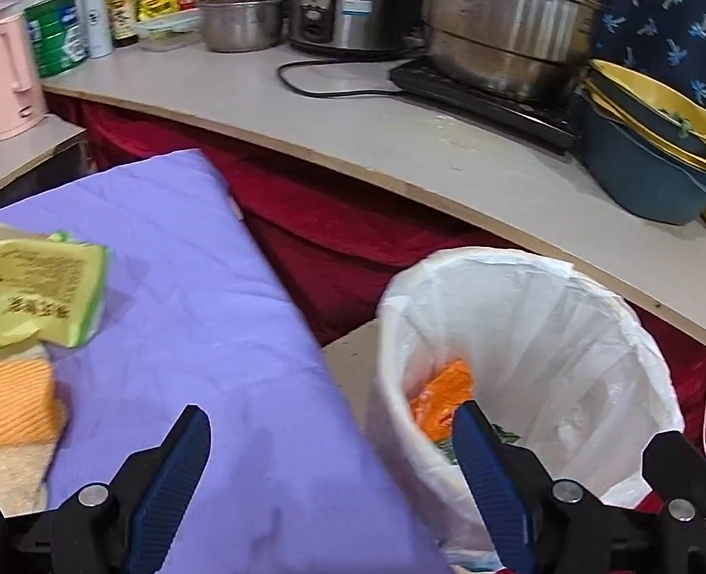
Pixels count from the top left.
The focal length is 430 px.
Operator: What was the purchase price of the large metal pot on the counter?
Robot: The price of the pot cannot be determined from the photograph.
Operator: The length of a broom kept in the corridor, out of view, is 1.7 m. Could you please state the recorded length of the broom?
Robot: It is 1.7 m.
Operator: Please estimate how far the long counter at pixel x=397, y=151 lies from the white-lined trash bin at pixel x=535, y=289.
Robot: It comes to 21 centimetres.
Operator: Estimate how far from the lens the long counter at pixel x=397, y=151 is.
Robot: Estimated at 46 centimetres.
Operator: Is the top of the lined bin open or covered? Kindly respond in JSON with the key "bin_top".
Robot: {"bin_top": "open"}
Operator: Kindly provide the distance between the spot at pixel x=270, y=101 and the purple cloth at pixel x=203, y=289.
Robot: About 33 centimetres.
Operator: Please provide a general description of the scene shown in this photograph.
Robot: The photograph shows a kitchen-like area with a purple-covered surface in the foreground and a bin with a white liner beside it. Behind them, a pale counter with dark red fabric hanging below its edge holds metal pots, an appliance and nested basins. The dark jaws of a gripper are visible along the lower edge.
